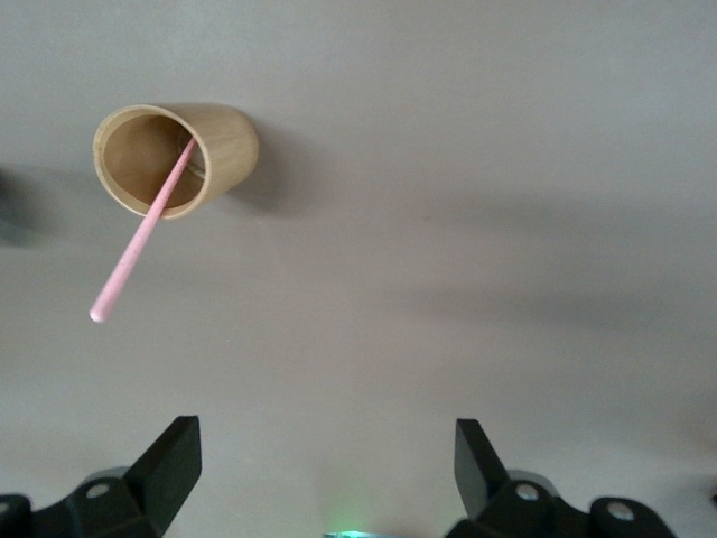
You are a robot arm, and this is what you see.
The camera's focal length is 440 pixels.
[request] Who's farther from the camera here, pixel x=110, y=518 or the chopstick? Don't guess: give not visible if it isn't shown.
[reply] the chopstick
[request] how far away is pixel x=289, y=455 from the camera in this shot
Report lengths in cm. Round it. Spell it out.
[reply] fifty-six centimetres
[request] How far does pixel x=163, y=519 lie from the point of view of this shot? Report lengths in cm. Round it. Spell it out.
[reply] twelve centimetres
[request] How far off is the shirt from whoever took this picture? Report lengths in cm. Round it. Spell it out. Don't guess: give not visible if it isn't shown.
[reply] not visible
